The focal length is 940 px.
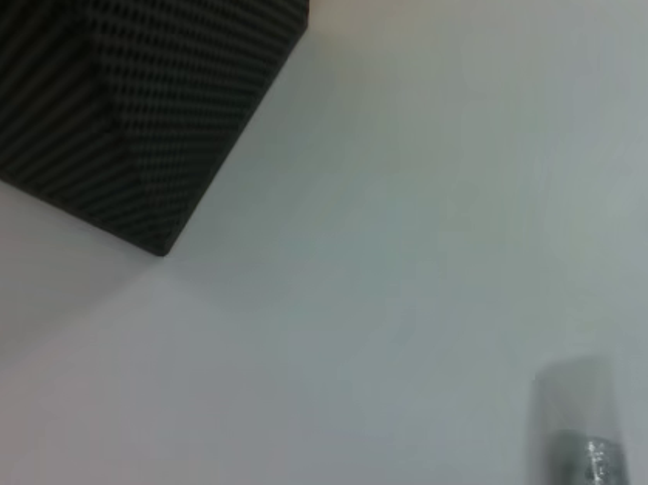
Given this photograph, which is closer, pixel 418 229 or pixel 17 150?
pixel 17 150

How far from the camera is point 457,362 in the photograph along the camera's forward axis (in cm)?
20.6

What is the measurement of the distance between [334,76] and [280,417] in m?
0.084

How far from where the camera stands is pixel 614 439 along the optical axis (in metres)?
0.201

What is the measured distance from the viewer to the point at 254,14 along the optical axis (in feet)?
0.630

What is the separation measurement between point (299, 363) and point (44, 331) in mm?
54

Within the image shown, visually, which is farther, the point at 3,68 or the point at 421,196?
the point at 421,196

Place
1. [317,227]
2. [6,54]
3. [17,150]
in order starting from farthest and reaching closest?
[317,227]
[17,150]
[6,54]

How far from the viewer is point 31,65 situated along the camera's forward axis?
14.7 cm

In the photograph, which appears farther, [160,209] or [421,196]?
[421,196]

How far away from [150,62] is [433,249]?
0.285 ft

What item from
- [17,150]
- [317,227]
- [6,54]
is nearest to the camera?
[6,54]

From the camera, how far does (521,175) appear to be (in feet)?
0.732

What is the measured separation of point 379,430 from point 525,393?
0.108 feet

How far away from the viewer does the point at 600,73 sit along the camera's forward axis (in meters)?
0.234

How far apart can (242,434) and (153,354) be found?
2.6cm

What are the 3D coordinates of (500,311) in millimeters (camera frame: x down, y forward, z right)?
(16, 210, 40)

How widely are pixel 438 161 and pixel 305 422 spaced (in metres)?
0.069

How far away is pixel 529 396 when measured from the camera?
0.204 metres

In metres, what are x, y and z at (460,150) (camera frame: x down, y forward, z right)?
(-0.022, 0.225, 0.033)

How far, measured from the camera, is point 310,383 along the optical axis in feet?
0.666

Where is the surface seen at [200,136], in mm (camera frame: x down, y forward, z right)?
(-22, 196, -26)

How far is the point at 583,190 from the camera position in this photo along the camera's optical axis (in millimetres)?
222
